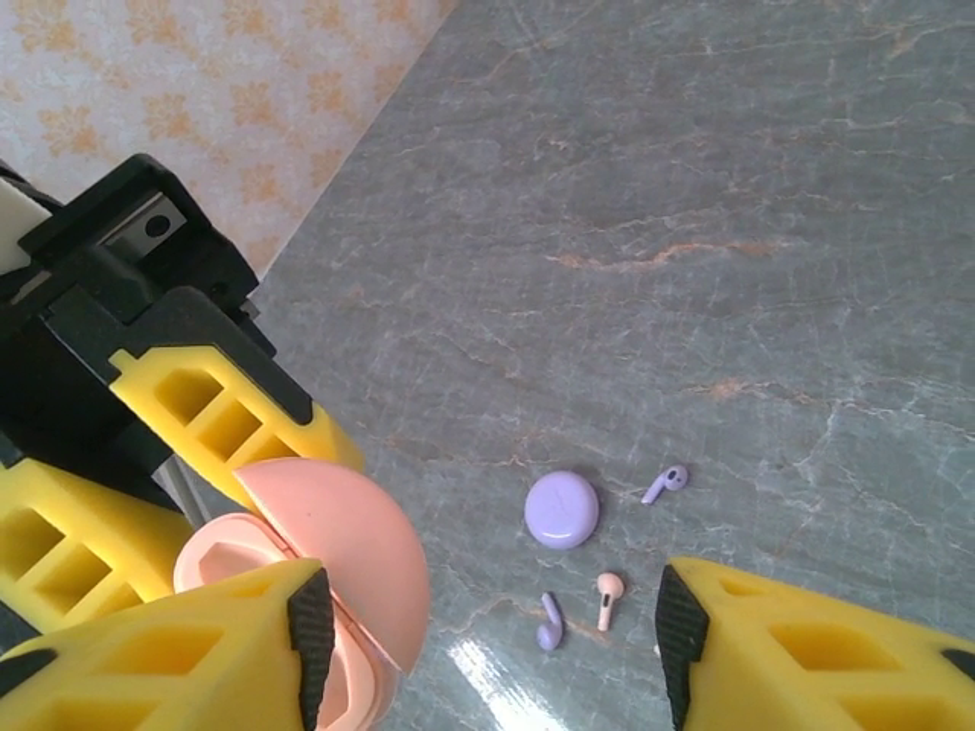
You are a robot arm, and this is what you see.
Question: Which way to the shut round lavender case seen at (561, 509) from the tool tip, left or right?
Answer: Right.

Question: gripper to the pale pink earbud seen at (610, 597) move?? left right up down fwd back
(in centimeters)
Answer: 7 cm right, 20 cm down, 18 cm forward.

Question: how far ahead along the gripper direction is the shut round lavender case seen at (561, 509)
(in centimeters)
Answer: 23 cm.

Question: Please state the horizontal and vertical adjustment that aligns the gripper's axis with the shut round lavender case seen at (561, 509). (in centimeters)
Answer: 4 cm right, 18 cm down.

